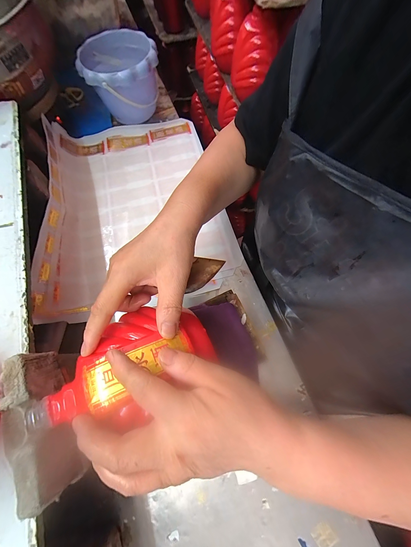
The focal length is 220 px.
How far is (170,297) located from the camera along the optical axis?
20.1 cm

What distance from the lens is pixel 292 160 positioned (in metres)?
0.215

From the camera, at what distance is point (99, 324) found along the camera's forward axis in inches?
7.68

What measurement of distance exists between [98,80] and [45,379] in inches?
19.96

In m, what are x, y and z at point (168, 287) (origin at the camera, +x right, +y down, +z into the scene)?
(-0.034, 0.013, 0.202)

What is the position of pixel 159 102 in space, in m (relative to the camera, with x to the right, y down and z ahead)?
(-0.115, -0.433, 0.555)

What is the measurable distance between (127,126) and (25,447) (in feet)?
1.931

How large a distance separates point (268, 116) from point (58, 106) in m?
0.503

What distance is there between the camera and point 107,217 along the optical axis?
426mm

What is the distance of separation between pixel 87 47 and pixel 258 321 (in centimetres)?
65.5

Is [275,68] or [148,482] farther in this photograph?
[275,68]

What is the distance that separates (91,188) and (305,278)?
444 mm

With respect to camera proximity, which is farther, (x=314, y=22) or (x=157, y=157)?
(x=157, y=157)

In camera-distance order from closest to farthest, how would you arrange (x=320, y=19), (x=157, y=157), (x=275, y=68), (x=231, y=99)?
(x=320, y=19) < (x=275, y=68) < (x=157, y=157) < (x=231, y=99)

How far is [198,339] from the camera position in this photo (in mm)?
233

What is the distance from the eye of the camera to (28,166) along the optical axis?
326 mm

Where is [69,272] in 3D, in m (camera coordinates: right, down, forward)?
(-0.226, -0.001, 0.366)

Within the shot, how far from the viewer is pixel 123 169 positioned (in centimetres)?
47.3

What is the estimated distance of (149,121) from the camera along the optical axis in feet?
1.748

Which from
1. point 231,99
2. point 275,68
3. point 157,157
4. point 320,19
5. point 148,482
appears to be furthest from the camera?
point 231,99

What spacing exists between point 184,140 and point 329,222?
1.385 feet

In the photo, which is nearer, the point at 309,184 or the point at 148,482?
the point at 148,482

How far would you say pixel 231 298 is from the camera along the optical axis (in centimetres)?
32.8
